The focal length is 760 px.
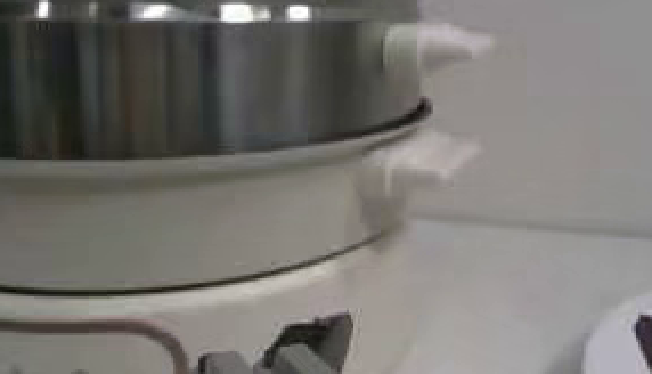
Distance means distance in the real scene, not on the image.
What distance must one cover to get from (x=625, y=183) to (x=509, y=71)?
0.472 feet

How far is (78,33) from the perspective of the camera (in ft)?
0.968

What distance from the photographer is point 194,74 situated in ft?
0.992

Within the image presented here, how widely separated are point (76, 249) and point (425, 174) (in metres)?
0.154

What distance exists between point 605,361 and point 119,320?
246 mm

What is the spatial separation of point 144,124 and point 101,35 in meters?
0.036

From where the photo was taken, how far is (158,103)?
0.304 m

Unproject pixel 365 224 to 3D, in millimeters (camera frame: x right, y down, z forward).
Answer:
(21, 18, 370)

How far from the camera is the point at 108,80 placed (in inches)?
11.81

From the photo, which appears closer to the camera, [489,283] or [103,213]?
[103,213]

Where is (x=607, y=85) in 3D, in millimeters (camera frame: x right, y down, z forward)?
(244, -88, 625)

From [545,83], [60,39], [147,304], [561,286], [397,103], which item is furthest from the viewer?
[545,83]

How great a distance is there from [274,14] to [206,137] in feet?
0.183

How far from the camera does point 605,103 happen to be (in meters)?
0.630

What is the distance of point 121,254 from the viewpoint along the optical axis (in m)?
0.326

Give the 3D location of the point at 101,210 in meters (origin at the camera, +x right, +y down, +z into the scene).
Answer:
(-0.086, 0.009, 0.319)

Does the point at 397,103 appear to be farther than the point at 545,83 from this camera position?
No

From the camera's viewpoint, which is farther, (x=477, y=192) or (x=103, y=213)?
(x=477, y=192)

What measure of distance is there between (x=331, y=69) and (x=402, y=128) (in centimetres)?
5.6

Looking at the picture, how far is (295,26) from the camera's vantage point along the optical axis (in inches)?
12.21

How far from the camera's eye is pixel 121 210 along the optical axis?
0.319m

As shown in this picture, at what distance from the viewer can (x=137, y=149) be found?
0.309 m

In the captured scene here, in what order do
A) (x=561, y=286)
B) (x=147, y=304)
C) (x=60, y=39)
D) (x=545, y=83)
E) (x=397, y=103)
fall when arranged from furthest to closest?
1. (x=545, y=83)
2. (x=561, y=286)
3. (x=397, y=103)
4. (x=147, y=304)
5. (x=60, y=39)
